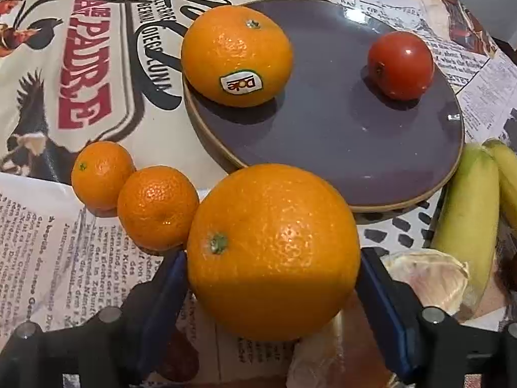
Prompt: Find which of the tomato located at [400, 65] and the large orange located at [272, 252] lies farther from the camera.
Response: the tomato

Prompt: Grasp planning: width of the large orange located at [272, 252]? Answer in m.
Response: 0.06 m

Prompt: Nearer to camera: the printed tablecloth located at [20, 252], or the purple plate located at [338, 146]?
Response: the printed tablecloth

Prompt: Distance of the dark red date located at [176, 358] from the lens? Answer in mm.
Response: 99 mm

